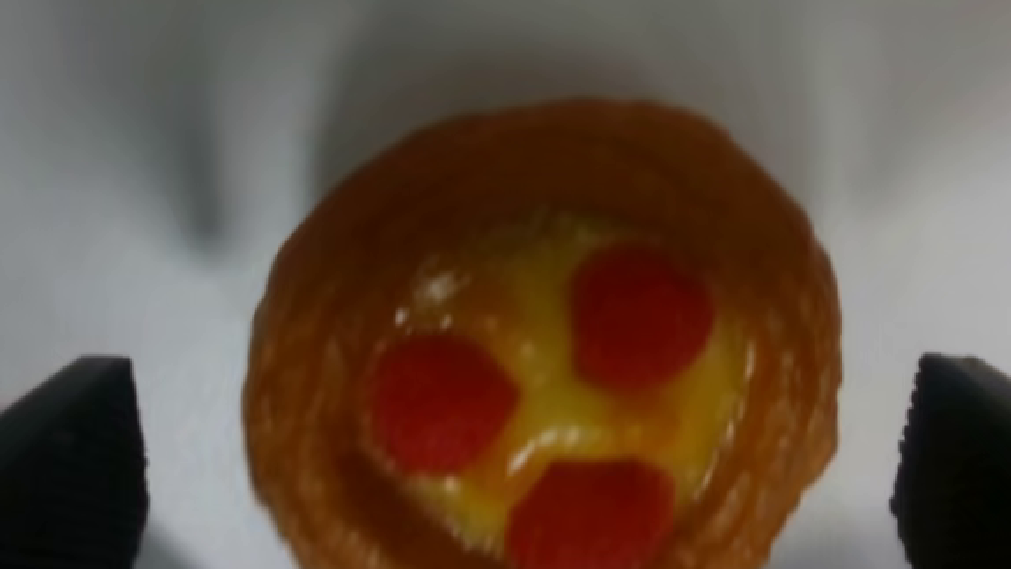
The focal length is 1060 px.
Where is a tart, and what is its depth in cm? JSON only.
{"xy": [543, 351], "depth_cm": 11.7}
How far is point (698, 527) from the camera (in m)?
0.12
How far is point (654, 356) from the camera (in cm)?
11.8
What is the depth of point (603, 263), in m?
0.12
